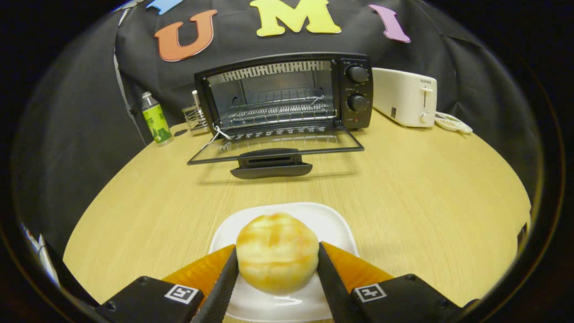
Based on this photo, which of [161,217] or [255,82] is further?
[255,82]

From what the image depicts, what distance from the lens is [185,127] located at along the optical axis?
590 mm

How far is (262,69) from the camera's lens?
315 millimetres

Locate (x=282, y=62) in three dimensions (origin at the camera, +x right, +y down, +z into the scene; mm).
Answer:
(-5, -202, 274)

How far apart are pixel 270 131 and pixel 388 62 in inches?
27.07

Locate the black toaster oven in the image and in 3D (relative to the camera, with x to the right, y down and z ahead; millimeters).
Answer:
(287, 94), at (3, -230, 505)

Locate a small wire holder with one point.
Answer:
[194, 117]

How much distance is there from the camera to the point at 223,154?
343 millimetres

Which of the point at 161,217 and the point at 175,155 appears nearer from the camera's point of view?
the point at 161,217

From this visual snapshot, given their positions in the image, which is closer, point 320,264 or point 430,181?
point 320,264

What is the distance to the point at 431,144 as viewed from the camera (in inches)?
11.97

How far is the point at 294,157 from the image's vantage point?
23.2cm

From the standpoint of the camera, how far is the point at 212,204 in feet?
0.725

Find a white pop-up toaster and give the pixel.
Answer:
(406, 97)

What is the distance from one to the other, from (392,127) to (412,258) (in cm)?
35.9

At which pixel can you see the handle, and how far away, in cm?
[271,165], 24.3 cm

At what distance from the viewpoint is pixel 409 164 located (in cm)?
25.1

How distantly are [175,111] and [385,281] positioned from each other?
869 mm

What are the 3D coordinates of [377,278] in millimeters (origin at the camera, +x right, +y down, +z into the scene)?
(55, 75, 73)

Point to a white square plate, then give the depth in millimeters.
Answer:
[330, 224], 169 millimeters

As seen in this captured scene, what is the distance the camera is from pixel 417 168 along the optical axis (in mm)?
239

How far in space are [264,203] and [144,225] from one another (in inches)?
7.54

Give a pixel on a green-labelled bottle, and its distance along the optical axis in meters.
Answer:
(156, 119), 0.422 meters
